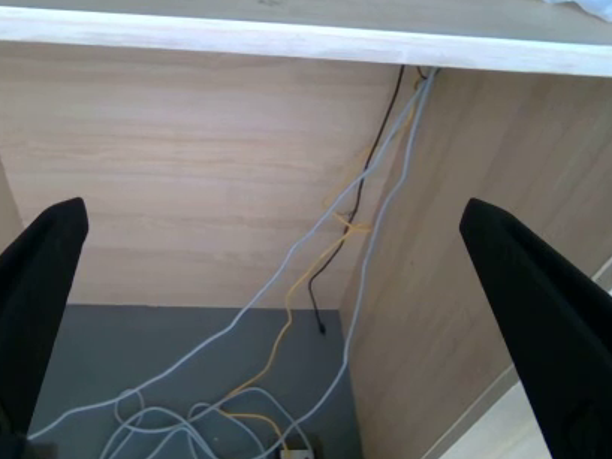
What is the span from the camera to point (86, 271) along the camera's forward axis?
1035mm

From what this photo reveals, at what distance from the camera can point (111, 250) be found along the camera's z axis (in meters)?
1.001

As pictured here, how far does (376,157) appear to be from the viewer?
0.886m

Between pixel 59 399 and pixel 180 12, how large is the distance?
0.974 m

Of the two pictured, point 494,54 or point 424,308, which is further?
point 424,308

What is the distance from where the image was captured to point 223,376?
1.062m

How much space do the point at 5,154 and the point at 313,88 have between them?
526 mm

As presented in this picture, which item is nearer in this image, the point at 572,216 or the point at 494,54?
the point at 494,54

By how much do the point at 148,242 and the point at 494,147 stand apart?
2.178 feet

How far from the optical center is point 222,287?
1129 millimetres

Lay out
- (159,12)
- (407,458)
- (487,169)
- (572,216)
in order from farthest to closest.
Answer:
1. (407,458)
2. (487,169)
3. (572,216)
4. (159,12)

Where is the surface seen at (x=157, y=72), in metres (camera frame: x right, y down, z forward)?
(-0.223, -0.235, 0.739)

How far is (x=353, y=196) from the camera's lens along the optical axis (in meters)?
0.954

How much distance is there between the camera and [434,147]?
0.768m

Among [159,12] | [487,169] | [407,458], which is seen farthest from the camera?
[407,458]

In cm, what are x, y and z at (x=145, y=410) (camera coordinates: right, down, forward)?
(-32.5, 37.0, 98.7)

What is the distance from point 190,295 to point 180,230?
0.702ft

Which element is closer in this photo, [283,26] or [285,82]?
[283,26]

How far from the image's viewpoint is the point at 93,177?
85.8 cm

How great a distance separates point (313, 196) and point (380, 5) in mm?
688

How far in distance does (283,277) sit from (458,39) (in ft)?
2.895

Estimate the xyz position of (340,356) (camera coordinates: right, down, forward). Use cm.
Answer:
(7.4, 28.6, 113.5)

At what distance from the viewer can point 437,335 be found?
74.2 cm
